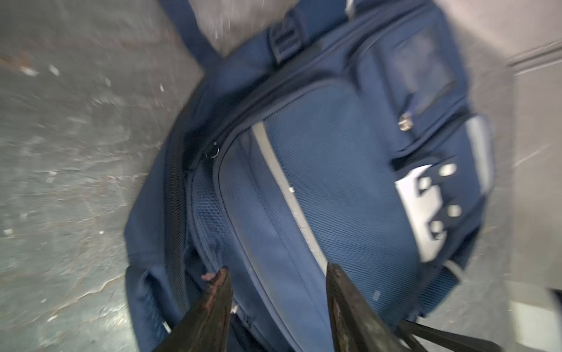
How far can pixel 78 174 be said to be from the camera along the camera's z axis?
0.16 metres

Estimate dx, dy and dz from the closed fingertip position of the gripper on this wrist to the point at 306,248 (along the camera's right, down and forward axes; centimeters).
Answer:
(2.3, 1.3, 7.4)

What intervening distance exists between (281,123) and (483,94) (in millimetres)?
560

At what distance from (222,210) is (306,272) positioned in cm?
8.9

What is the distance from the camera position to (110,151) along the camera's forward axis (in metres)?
0.17

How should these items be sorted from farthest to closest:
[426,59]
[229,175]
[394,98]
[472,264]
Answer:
[472,264]
[426,59]
[394,98]
[229,175]

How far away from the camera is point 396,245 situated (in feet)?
0.70

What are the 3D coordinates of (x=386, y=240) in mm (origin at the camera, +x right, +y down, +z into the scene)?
(111, 71, 205)

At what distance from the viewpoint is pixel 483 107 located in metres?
0.45

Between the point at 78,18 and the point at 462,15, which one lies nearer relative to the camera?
the point at 78,18

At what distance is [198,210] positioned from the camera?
0.475 ft

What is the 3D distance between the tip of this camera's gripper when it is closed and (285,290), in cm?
8.2

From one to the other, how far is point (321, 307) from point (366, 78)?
207mm

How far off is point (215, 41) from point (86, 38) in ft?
0.35

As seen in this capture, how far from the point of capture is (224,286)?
8.3 centimetres

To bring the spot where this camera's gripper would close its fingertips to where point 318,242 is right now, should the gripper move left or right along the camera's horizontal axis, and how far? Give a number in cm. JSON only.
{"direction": "right", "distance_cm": 3.4}

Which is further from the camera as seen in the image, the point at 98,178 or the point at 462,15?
the point at 462,15

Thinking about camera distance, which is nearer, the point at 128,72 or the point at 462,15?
the point at 128,72

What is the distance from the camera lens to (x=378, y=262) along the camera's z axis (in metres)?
0.20

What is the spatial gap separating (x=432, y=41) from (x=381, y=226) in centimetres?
22.1

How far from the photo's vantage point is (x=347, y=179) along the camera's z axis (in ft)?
0.59

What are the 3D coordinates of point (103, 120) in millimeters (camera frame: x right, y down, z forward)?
(-151, -38, 168)

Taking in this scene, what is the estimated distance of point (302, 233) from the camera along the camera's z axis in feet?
0.54

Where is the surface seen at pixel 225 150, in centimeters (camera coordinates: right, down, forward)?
(-4.1, -1.2, 14.7)

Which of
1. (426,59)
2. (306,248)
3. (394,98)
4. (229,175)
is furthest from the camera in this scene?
(426,59)

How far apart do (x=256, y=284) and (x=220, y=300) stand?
0.276 ft

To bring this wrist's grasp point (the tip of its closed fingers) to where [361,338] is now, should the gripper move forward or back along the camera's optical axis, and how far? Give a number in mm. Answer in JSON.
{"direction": "back", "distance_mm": 40}
